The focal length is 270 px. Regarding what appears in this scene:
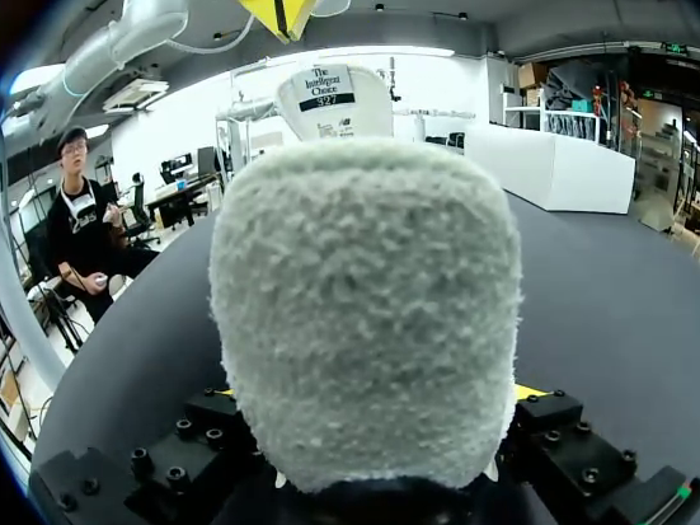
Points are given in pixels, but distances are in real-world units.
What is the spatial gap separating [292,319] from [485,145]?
66.0 cm

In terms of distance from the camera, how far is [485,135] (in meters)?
0.525

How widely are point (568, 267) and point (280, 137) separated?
458.9cm

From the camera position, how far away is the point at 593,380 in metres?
0.097

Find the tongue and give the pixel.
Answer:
[336, 97]

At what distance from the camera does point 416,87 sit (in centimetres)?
358.9

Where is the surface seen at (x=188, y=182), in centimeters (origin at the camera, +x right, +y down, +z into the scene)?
(-128.9, -64.3, 176.9)

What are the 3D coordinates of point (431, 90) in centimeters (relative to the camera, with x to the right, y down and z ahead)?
(122.4, -287.2, 360.6)

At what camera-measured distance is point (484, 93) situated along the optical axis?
361.0 centimetres

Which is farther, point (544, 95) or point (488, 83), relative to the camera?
point (488, 83)

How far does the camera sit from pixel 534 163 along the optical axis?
0.377 m

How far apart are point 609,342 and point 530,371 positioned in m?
0.080

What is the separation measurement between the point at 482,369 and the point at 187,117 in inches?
223.54

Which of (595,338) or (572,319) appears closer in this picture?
(595,338)

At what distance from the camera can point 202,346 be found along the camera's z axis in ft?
0.573

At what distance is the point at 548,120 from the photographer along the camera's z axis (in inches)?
102.89

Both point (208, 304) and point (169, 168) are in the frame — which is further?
point (169, 168)

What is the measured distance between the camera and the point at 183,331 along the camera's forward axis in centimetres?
19.4
